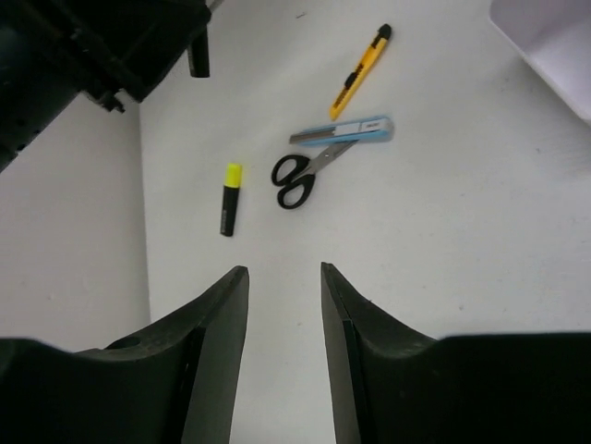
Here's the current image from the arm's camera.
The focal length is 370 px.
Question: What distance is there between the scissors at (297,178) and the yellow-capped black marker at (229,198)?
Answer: ~13.4 centimetres

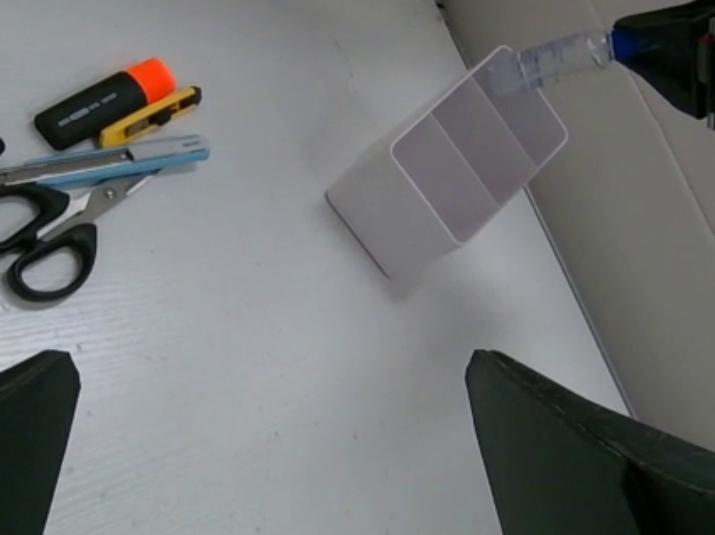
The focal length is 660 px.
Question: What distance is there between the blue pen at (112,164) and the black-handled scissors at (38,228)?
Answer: ~6.6 centimetres

